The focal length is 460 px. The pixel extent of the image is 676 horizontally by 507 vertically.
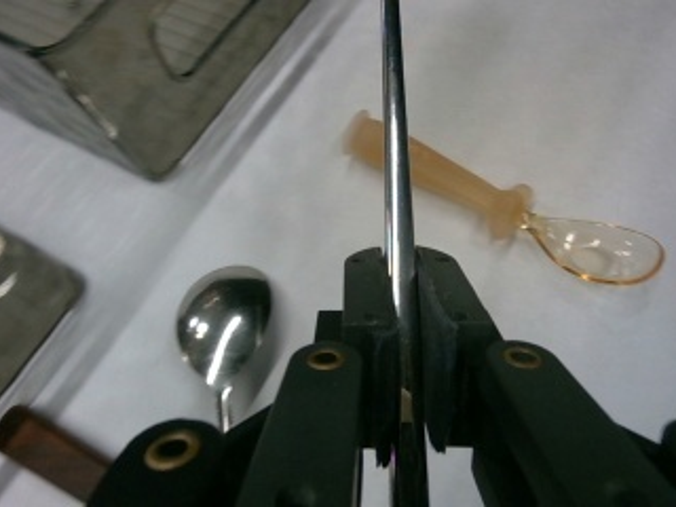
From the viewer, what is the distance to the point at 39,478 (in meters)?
0.17

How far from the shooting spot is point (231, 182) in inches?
8.27

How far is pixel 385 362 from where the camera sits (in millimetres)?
75

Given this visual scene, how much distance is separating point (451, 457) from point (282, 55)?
7.98 inches

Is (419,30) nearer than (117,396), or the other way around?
(117,396)

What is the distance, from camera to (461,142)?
7.99 inches

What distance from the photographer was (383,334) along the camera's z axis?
0.07 m

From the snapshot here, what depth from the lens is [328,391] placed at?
63 mm

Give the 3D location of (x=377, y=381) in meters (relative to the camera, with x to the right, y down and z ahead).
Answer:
(0.006, 0.021, 0.075)

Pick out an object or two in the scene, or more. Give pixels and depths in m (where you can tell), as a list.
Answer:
- long metal chopstick (393, 136)
- metal spoon (224, 322): 0.175 m
- orange plastic spoon (503, 199): 0.178 m

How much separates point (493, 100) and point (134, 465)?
20.7cm

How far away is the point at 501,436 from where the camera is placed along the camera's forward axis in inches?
2.35

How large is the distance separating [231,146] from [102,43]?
7.1 centimetres

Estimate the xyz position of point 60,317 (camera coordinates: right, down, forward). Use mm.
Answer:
(-112, 26, 189)

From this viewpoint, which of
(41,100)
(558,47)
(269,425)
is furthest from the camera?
(558,47)

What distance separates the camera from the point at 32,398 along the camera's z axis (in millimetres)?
180

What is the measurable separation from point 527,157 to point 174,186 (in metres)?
0.16

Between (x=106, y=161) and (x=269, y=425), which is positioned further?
(x=106, y=161)
